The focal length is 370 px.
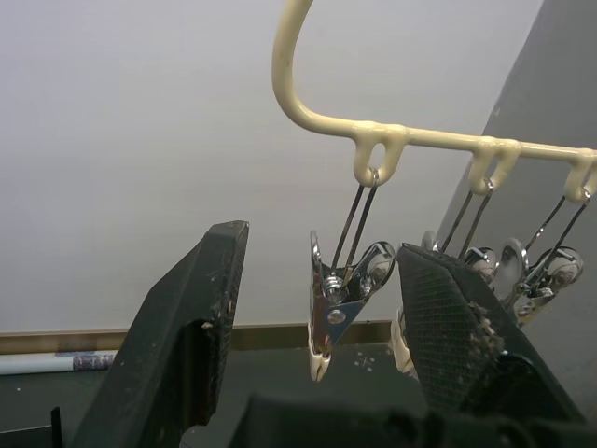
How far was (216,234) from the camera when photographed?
0.282 feet

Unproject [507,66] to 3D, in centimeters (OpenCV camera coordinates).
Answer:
(49.6, -36.4, 84.8)

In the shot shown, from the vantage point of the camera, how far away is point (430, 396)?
0.258 ft

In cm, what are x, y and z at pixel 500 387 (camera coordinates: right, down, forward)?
(3.6, 2.9, 6.4)

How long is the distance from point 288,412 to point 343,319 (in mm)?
116

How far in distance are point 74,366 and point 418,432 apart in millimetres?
1084

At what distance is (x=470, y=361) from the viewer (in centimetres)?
6.7

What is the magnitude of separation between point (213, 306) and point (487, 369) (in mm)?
50

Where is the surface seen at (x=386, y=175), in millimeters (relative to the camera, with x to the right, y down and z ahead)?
(47, -24, 191)

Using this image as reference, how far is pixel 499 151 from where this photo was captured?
19.5 centimetres

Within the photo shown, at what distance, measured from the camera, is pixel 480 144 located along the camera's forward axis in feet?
0.622

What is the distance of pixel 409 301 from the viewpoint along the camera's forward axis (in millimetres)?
99

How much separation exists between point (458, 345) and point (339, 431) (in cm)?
3.4

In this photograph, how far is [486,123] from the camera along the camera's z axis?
91.4cm

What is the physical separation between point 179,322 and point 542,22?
99.2 centimetres

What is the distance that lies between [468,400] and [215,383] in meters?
0.048

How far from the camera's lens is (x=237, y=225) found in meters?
0.092

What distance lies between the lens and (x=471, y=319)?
0.069 metres
